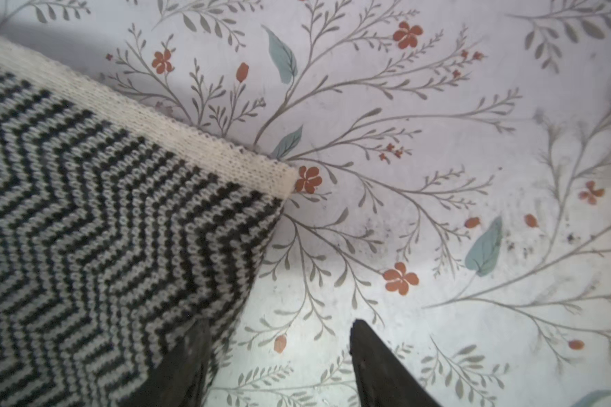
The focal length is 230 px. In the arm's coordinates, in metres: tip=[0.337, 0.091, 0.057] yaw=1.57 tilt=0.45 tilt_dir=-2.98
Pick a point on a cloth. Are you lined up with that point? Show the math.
Cloth: pixel (114, 214)
Going straight down, the gripper lands at: (288, 291)
Offset right in the picture ≈ -0.099 m
Offset up in the picture ≈ 0.043 m
Picture right, in the arm's axes = (cos(yaw), sin(yaw)) = (cos(1.57), sin(1.57)) = (0.001, 1.000)
Picture up, in the arm's axes = (-sin(yaw), cos(yaw)) = (-1.000, 0.001)
Move = offset right × picture right + offset up × picture up = -0.099 × (0.001, 1.000) + 0.043 × (-1.000, 0.001) = (-0.043, -0.099) m
Target = tip + move = (0.337, 0.091) + (-0.043, -0.099) = (0.294, -0.008) m
Length of the move = √((-0.043)² + (-0.099)²) = 0.108 m
Lined up (within 0.02 m)? 0.108 ≥ 0.02, so no
